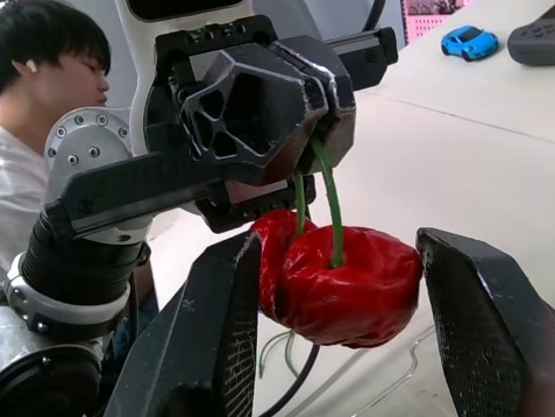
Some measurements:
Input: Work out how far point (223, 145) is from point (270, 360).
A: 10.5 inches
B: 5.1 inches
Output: A
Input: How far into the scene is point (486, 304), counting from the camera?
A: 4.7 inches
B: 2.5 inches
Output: B
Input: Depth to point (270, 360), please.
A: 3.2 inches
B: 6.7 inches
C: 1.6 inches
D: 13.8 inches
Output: D
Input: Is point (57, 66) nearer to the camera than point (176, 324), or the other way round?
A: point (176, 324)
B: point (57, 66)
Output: A
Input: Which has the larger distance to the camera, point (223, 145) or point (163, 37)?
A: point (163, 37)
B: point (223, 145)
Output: A
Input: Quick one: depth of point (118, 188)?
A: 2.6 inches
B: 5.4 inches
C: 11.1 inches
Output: B
